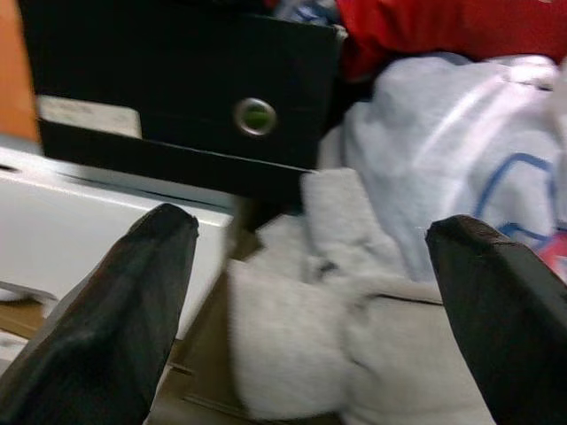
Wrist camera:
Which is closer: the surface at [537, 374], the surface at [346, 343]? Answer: The surface at [537, 374].
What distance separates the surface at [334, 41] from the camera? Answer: 20.4 centimeters.
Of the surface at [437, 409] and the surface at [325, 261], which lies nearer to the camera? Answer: The surface at [437, 409].
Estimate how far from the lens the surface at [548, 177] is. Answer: 21.9 centimeters.
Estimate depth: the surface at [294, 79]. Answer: 21.5 centimeters.
